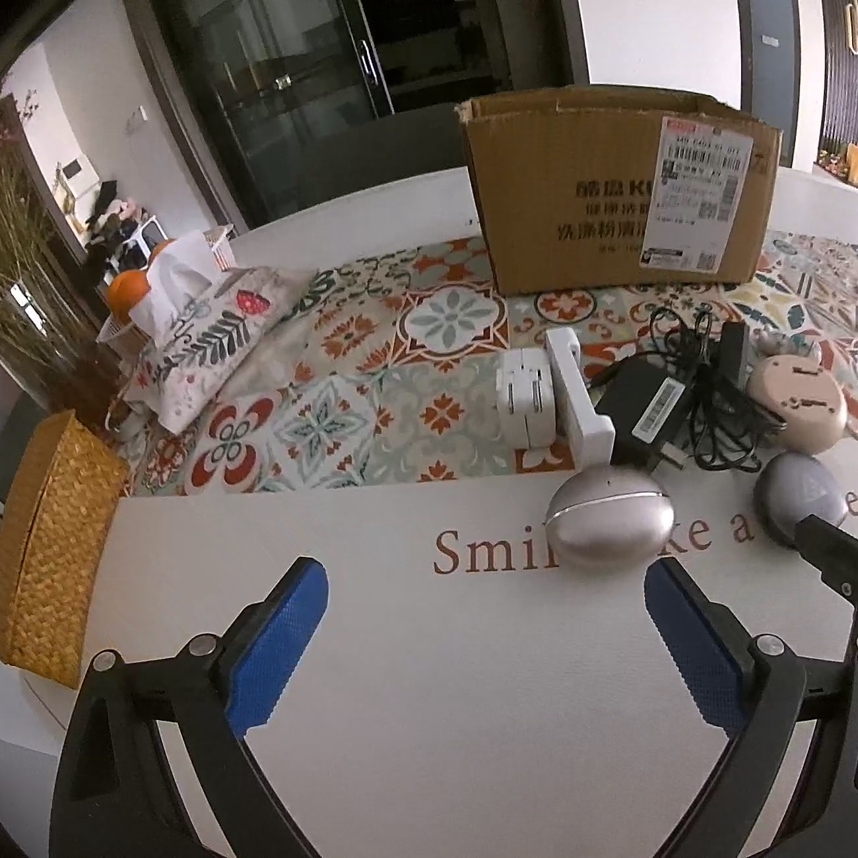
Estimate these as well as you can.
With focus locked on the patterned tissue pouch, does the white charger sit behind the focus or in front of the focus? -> in front of the focus
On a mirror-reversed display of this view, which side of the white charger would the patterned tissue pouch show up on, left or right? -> right
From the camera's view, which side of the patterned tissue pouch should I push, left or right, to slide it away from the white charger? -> right
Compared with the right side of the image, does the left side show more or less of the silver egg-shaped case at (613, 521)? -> less
